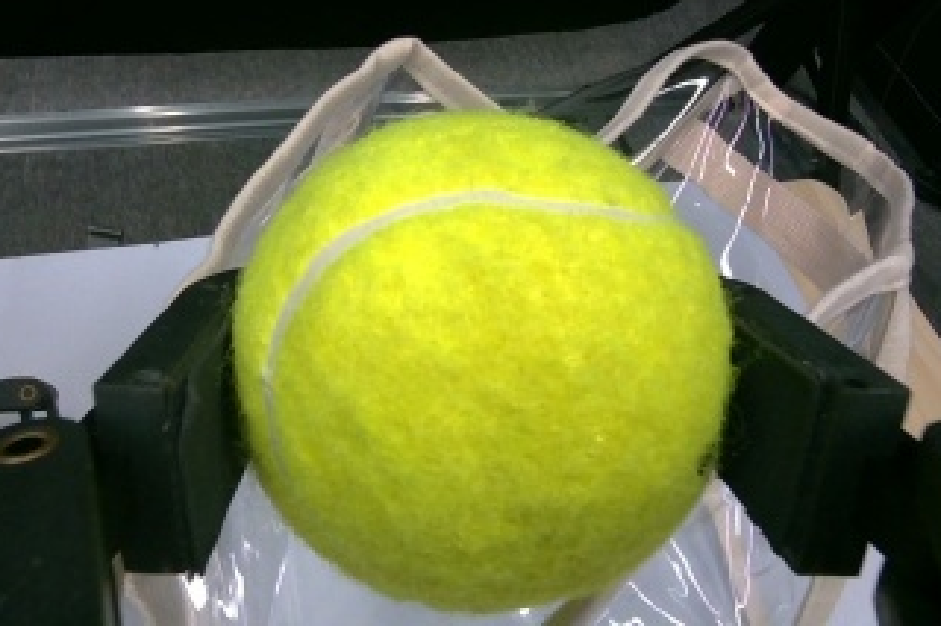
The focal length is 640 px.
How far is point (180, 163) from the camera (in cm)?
122.3
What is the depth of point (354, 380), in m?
0.070
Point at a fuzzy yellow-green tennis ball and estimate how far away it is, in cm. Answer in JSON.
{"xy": [483, 362], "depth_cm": 6.8}
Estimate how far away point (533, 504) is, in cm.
7.0
